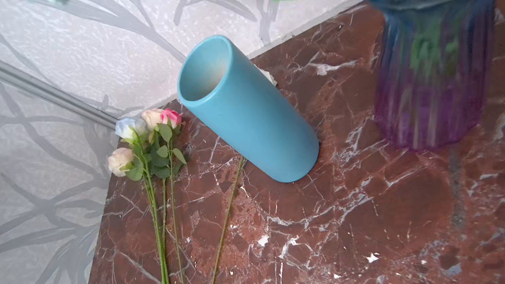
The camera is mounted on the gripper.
Starting above the blue cylinder @ (226,91), does the gripper need to move right in the image to reach the rose @ (127,124)?
Answer:
no
Cropping away the half of the image with the rose @ (127,124), which half would be kept, left or right?
Answer:
right
In OpenGL-style texture coordinates with v = 0 at the bottom of the image, which has the greater v, the blue cylinder @ (226,91) or the bouquet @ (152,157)?
Answer:
the blue cylinder
Which side should I shove the bouquet from, right or left, so it slides out of the frame across the closer side edge?
Answer:
right
With x increasing rightward, is the step dx from the bouquet to the image centre positive?
Answer:
yes
